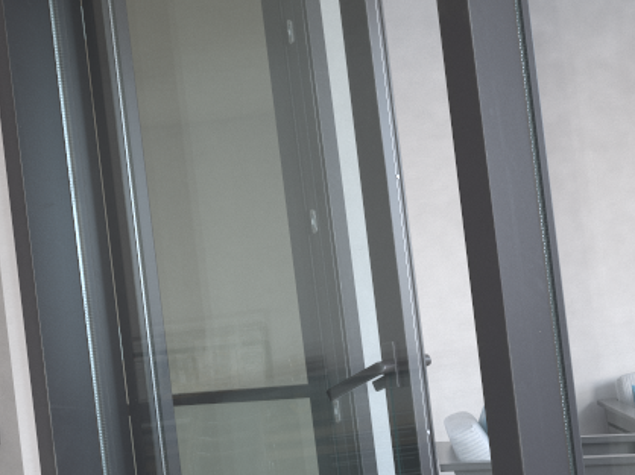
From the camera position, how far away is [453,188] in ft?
7.52

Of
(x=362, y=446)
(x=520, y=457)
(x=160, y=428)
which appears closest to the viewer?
(x=520, y=457)

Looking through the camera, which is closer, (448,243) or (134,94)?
(448,243)

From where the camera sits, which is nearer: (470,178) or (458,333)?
(470,178)

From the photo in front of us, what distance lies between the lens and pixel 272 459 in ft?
8.56

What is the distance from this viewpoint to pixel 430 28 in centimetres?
232

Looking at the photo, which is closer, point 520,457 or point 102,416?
point 520,457

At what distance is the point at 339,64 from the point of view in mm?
2466

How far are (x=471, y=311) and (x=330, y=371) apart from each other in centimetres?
35

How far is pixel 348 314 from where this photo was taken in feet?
8.08

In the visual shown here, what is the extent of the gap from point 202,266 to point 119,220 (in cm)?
28

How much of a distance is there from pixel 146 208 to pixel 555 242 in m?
1.02

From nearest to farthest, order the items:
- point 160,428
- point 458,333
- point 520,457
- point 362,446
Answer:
1. point 520,457
2. point 458,333
3. point 362,446
4. point 160,428

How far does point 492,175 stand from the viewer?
82.5 inches

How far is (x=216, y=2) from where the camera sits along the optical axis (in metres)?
2.69

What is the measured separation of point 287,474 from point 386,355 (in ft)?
1.16

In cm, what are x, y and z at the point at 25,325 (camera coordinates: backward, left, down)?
(-296, 65, 19)

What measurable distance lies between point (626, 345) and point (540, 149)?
34cm

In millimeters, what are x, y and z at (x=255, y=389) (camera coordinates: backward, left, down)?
(-2638, 121, 299)

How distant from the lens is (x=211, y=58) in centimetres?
270

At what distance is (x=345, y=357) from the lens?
247 cm

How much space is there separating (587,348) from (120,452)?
1226 mm

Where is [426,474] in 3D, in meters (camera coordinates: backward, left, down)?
(-2.34, -0.19, 0.42)
